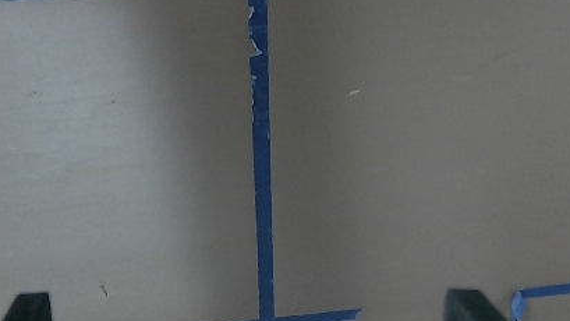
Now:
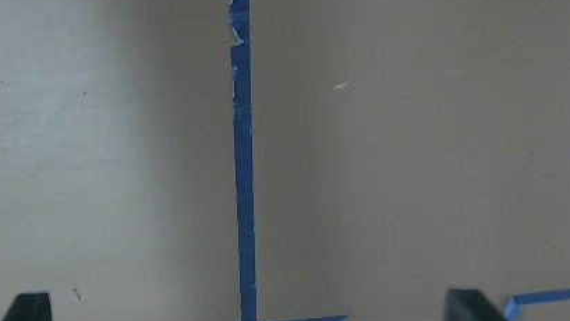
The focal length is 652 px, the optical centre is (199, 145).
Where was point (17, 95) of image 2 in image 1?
[49, 104]
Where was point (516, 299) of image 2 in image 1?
[523, 292]
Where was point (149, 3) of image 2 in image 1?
[174, 18]
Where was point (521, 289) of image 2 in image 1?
[528, 283]
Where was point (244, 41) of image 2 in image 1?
[263, 52]
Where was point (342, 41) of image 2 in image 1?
[354, 50]
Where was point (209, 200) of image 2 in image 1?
[229, 201]
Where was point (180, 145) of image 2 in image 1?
[202, 150]
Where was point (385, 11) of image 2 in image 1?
[395, 23]
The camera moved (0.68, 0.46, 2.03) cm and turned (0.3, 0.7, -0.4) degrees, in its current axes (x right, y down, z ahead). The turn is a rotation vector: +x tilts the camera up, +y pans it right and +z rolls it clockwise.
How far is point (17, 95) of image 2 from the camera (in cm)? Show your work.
Same point in image 1: (49, 104)
Lens distortion: small
Corrected for the turn = (49, 104) rotated by (-0.3, -0.7, 0.4) degrees = (41, 106)
Parallax in x = 41 − 17 = 24 px
Pixels from centre = 41 − 199 = -158 px
Depth = (focal length × move right − pixels from centre × move ahead) ÷ parallax = (652 × 0.68 − (-158) × 2.03) ÷ 24 = (443.36 − (-320.74)) ÷ 24 = 764.1 ÷ 24 = 31.8 cm
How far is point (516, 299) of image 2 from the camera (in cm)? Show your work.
Same point in image 1: (523, 292)
Lens distortion: small
Corrected for the turn = (523, 292) rotated by (-0.3, -0.7, 0.4) degrees = (512, 297)
Parallax in x = 512 − 516 = -4 px, too small to triangulate
Depth ≈ 41.7 cm
